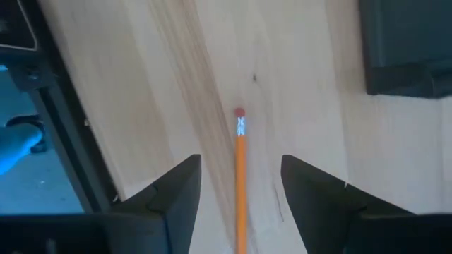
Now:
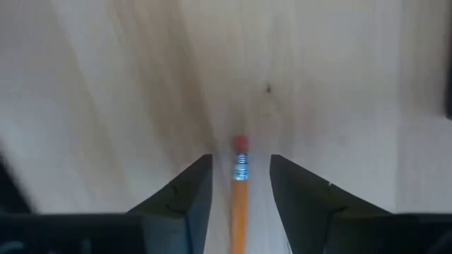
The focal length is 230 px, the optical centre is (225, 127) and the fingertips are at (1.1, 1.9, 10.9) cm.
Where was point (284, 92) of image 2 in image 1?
[264, 80]
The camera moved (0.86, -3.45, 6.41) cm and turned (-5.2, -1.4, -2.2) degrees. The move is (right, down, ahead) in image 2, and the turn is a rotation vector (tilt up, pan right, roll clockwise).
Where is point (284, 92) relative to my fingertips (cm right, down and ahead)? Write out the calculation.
Same point in image 1: (264, 80)
Lens distortion: small
Corrected for the turn = (264, 80) rotated by (5.2, 1.4, 2.2) degrees = (273, 59)
Disparity in y = 59 − 92 = -33 px
Pixels from centre = 59 − 127 = -68 px
Depth = (focal length × move down − pixels from centre × move ahead) / disparity = (230 × (-3.45) − (-68) × 6.41) / (-33) = (-793.5 − (-435.88)) / (-33) = -357.62 / (-33) = 10.8 cm
Right of the camera = (x − centre x) × depth / focal length = (284 − 225) × 10.8 / 230 = 2.8 cm
Down from the camera = (y − centre y) × depth / focal length = (92 − 127) × 10.8 / 230 = -1.6 cm
From the fingertips = (right, down, depth) − fingertips = (2.8, -1.6, 10.8) − (1.1, 1.9, 10.9) = (1.7, -3.5, -0.1) cm
Between the fingers? no
